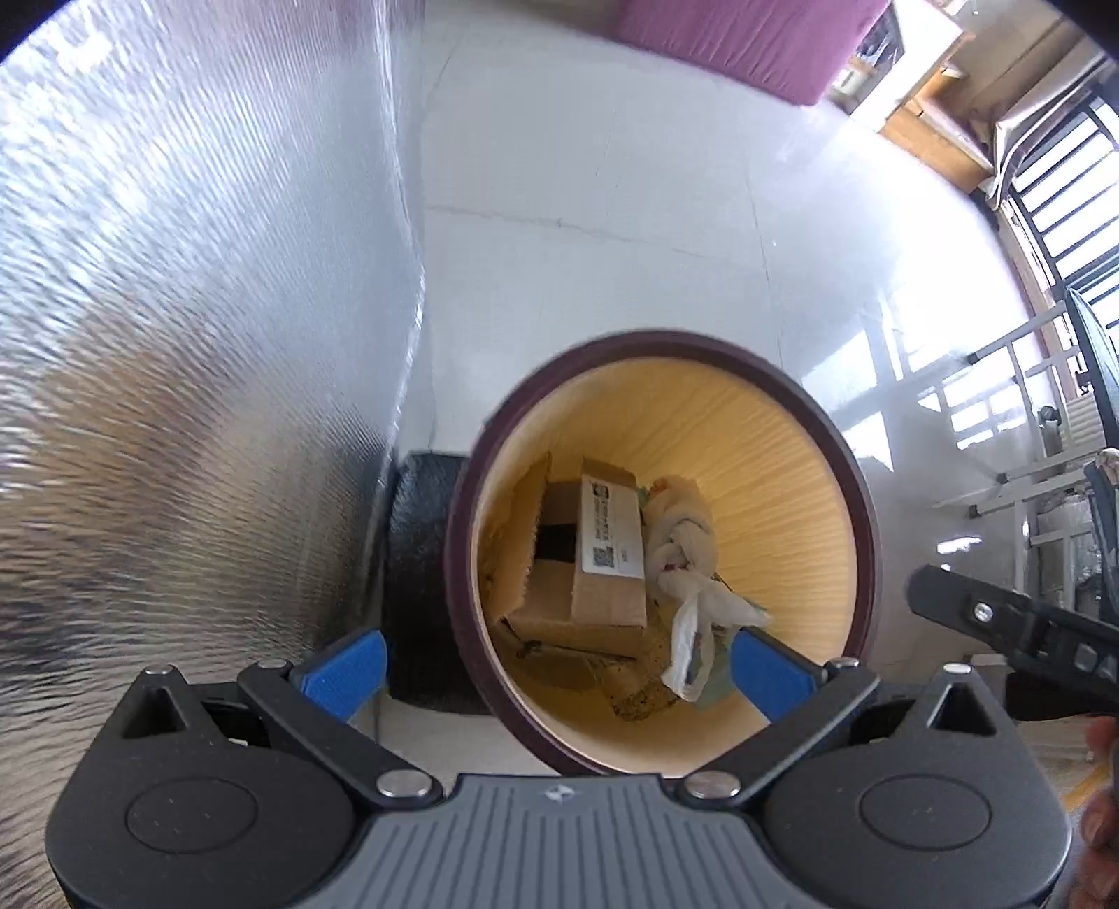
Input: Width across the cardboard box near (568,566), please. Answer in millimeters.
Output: roughly 90 mm
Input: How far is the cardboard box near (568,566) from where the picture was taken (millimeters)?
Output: Roughly 315 mm.
